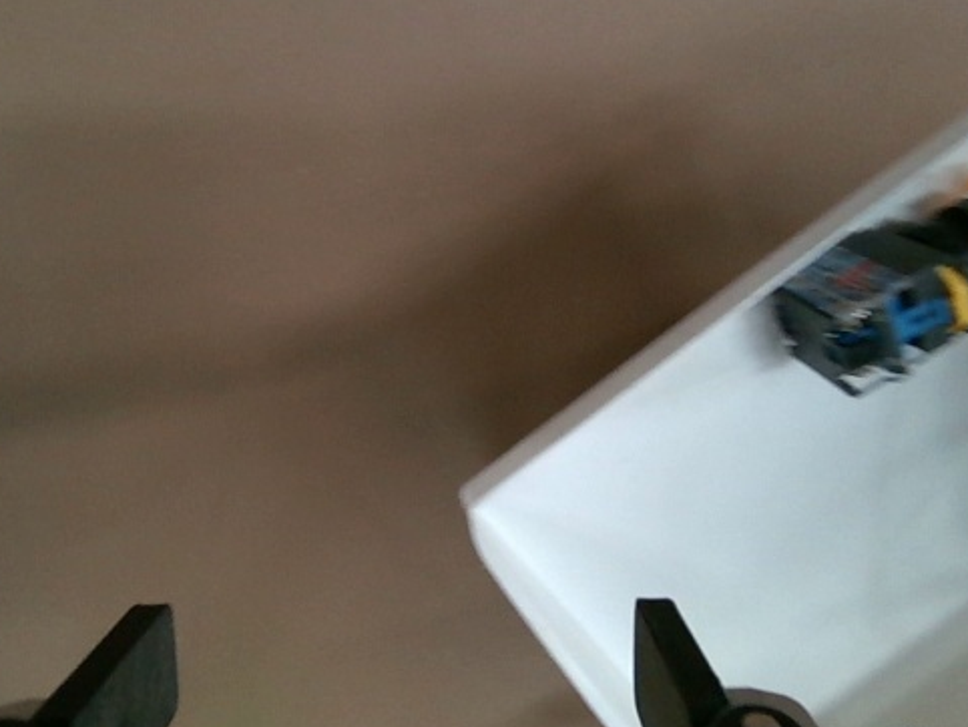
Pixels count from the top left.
> What advance is still needed to bring the fingertips level with the button?
a: 9.4 cm
b: 2.4 cm
c: 4.8 cm
a: 9.4 cm
> What's the depth of the drawer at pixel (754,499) in this frame?
a: 41.1 cm
b: 28.2 cm
b: 28.2 cm
> I need to point straight at the button. How much left/right, how much up/down?
a: right by 16.2 cm; down by 7.1 cm
b: left by 16.2 cm; up by 7.1 cm
c: left by 16.2 cm; down by 7.1 cm
d: right by 16.2 cm; up by 7.1 cm
d: right by 16.2 cm; up by 7.1 cm
> If I wanted my jaws lined up with the drawer, how far would I slide sideways?
a: left by 11.8 cm
b: right by 11.8 cm
b: right by 11.8 cm
